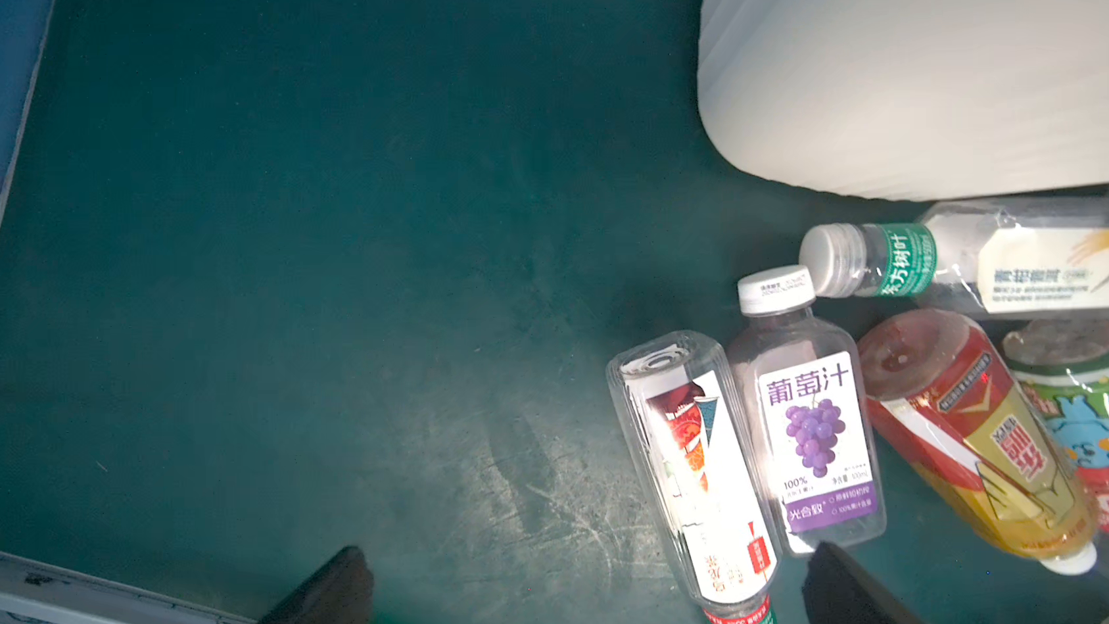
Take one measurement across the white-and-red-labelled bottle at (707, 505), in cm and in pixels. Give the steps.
Actual size: about 5.4 cm
Edge pixels: (656, 522), (756, 490)
Size in the image = sqrt((756 - 656)^2 + (522 - 490)^2) = 105 px
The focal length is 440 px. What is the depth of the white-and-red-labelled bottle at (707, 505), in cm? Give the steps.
Distance = focal length * actual size / size in the image = 440 * 5.4 / 105 = 22.6 cm
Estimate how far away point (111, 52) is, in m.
0.237
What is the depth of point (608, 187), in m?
0.267
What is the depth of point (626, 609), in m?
0.291
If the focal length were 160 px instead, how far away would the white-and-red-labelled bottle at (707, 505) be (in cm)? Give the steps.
Distance = focal length * actual size / size in the image = 160 * 5.4 / 105 = 8.2 cm
